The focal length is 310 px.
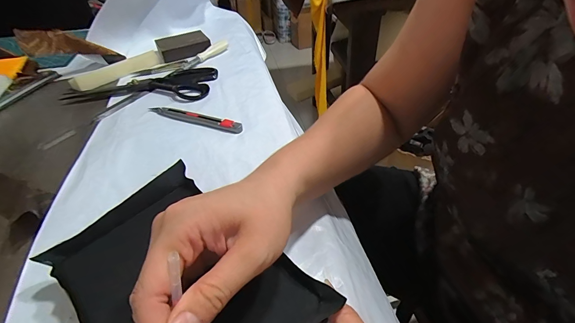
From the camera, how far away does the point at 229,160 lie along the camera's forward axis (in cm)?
37.9

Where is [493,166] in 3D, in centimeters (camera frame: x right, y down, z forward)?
(15.3, 0.3, 23.0)

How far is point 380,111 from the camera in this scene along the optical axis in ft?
1.12

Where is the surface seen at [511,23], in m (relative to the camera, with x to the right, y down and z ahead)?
(0.144, -0.089, 0.199)

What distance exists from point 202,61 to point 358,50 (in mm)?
624

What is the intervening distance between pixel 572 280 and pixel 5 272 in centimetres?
45.2

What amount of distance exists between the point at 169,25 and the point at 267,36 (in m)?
1.92

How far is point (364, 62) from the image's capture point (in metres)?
1.06

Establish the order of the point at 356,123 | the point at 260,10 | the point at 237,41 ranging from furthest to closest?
the point at 260,10 → the point at 237,41 → the point at 356,123

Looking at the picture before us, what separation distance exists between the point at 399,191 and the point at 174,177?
31.1 centimetres

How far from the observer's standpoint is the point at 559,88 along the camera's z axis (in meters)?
0.18

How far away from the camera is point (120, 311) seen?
0.22 metres

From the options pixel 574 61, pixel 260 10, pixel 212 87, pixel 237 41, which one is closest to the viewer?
pixel 574 61

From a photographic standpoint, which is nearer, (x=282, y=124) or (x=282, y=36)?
(x=282, y=124)

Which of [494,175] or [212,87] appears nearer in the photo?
[494,175]

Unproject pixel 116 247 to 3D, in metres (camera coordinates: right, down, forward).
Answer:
(-0.145, 0.073, 0.262)

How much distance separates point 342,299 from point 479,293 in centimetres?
17.2

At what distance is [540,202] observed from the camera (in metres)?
0.19

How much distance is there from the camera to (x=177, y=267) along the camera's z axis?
0.16 meters

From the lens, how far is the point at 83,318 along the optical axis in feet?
0.71

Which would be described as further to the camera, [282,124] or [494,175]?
[282,124]

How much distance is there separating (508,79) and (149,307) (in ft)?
0.84

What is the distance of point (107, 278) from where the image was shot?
242 mm
